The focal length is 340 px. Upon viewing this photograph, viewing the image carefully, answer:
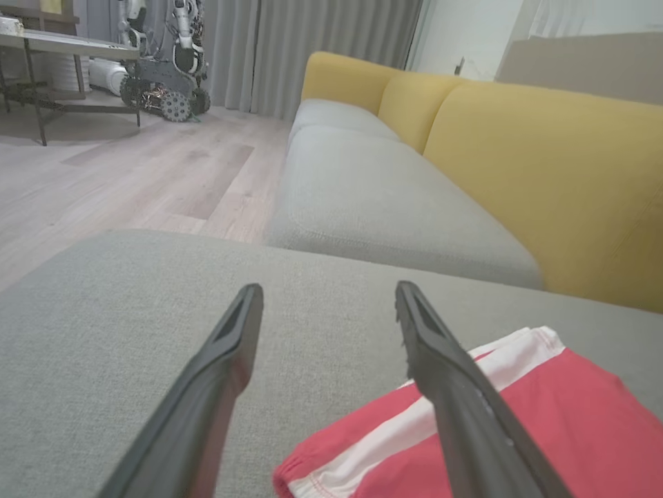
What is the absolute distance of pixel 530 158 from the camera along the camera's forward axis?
869 millimetres

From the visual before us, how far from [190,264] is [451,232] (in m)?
0.510

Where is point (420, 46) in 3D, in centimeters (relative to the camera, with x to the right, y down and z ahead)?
(75.8, -171.5, 292.2)

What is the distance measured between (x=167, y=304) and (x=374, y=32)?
3.585 m

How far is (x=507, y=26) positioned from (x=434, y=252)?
1619mm

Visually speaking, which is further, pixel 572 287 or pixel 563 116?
pixel 563 116

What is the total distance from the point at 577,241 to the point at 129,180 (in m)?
1.563

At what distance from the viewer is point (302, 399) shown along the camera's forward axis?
0.245 metres

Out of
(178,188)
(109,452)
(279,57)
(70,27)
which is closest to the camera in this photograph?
(109,452)

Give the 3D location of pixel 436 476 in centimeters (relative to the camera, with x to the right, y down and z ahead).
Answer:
(5.8, 12.6, 18.0)

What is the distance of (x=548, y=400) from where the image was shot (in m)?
0.269

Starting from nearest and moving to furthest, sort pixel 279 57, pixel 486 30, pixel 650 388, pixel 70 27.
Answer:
pixel 650 388, pixel 486 30, pixel 70 27, pixel 279 57

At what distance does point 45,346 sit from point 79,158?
1632 millimetres

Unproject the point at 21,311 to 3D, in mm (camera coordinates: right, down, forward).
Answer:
(-270, 54, 279)

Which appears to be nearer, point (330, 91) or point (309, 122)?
point (309, 122)

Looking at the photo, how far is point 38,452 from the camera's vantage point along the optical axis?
0.182m

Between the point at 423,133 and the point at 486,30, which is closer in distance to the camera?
the point at 423,133

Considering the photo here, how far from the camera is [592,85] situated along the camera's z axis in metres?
1.109

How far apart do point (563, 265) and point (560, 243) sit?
48 mm

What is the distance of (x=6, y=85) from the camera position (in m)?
1.827

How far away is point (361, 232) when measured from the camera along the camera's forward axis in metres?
0.628

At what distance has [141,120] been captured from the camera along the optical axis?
2276 millimetres

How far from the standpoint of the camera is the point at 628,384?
0.331 metres
